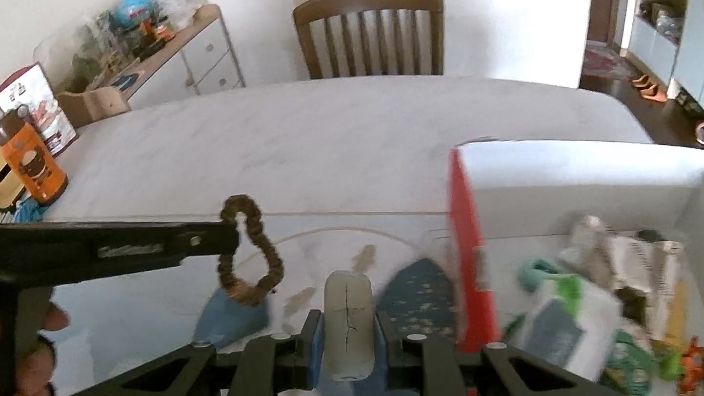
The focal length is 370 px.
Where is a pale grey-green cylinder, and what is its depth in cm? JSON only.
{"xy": [349, 326], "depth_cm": 13.3}
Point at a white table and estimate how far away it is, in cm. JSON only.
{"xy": [332, 141], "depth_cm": 46.3}
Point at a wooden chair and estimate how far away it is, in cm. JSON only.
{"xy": [371, 34], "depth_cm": 103.6}
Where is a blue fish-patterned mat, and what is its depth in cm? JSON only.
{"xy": [420, 287], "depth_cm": 31.0}
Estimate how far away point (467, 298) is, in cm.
23.4
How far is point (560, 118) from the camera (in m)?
0.434
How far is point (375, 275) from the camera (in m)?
0.325
